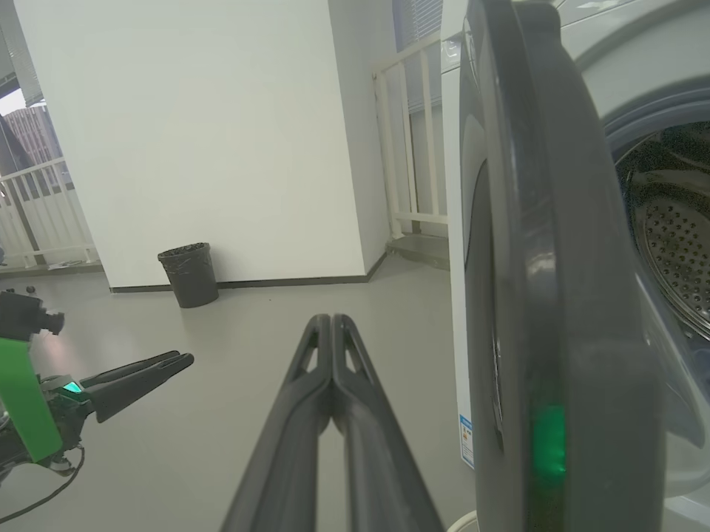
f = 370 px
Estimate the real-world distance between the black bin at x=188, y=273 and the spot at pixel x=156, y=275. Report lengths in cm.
45 cm
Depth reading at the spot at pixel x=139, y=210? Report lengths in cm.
188 cm
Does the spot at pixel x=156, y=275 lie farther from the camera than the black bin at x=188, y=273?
Yes
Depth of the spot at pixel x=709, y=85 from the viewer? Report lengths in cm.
29 cm
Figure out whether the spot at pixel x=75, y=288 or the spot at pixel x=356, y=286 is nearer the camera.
The spot at pixel x=356, y=286
